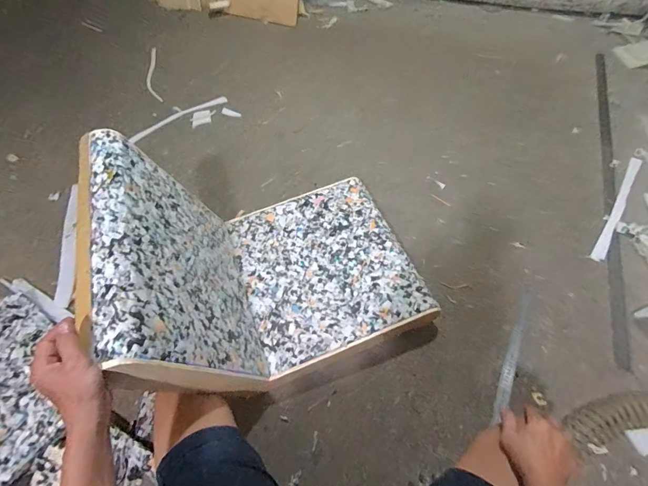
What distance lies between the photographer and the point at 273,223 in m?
1.03

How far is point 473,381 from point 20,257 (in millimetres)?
1473

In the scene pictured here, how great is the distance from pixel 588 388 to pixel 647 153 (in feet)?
3.19

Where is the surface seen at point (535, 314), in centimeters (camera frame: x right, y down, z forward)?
(59.3, 20.0, 94.5)

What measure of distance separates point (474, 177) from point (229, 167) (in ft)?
3.06

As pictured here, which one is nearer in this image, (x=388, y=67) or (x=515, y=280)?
(x=515, y=280)

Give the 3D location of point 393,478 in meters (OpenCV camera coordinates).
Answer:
(0.152, 0.519, 0.742)

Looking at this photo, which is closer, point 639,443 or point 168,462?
point 168,462

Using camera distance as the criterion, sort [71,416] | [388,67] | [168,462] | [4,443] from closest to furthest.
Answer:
[71,416], [168,462], [4,443], [388,67]

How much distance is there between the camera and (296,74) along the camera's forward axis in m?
1.75

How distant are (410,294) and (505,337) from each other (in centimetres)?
29.7

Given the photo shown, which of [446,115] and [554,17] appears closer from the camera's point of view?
[446,115]

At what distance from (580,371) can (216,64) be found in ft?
6.65

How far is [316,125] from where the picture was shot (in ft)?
4.73

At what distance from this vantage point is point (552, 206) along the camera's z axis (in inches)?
45.09

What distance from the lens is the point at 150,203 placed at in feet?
2.21

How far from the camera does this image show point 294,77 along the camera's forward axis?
1.73 m

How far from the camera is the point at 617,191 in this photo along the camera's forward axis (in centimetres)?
114.4

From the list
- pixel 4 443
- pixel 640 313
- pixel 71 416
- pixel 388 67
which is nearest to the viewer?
pixel 71 416

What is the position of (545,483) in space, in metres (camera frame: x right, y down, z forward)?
(0.296, 0.320, 0.449)

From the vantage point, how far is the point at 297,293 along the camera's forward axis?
0.90m

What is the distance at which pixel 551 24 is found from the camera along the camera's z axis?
1.91m

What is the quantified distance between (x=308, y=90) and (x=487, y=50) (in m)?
0.94
